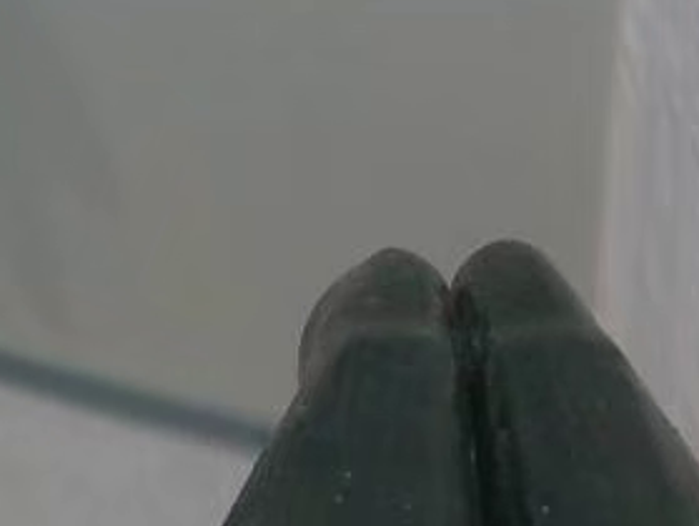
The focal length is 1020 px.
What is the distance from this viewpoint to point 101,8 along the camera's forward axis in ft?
0.720

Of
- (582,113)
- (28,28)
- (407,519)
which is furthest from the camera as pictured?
(28,28)

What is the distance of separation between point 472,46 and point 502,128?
0.63 inches

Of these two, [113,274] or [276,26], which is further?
[113,274]

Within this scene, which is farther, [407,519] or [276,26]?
[276,26]

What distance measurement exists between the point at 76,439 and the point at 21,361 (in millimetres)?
25

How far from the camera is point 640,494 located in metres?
0.062

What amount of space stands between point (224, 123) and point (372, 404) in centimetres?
15.2

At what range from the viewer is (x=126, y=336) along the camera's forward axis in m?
0.248

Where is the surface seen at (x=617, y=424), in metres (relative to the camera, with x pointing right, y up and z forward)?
(0.018, -0.011, 0.067)

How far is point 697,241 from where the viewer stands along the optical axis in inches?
6.94

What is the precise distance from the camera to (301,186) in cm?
20.9

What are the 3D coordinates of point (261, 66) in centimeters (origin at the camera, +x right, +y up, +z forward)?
(-1.8, 4.0, 20.5)

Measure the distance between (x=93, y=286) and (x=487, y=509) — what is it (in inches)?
7.66

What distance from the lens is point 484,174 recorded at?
0.190m

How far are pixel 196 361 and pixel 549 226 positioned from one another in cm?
9.4

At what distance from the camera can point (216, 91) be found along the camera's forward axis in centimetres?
21.2

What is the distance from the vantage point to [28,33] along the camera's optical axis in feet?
0.760

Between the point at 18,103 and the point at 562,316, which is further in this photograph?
the point at 18,103

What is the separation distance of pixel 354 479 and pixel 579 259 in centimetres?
13.1

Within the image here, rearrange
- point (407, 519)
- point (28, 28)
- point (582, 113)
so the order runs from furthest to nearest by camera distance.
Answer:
point (28, 28) > point (582, 113) > point (407, 519)

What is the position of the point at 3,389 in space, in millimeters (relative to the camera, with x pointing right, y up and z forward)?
(-93, -34, 276)

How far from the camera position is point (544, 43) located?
17.8cm
